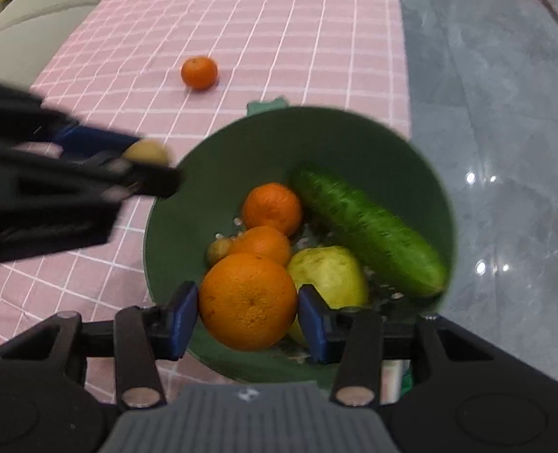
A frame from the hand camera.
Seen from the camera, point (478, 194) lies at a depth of 73.1 cm.
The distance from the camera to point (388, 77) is 37.4 cm.
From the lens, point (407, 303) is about 21.5 cm away.
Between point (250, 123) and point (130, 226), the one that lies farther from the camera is point (130, 226).
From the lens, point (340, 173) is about 28.5 cm away.
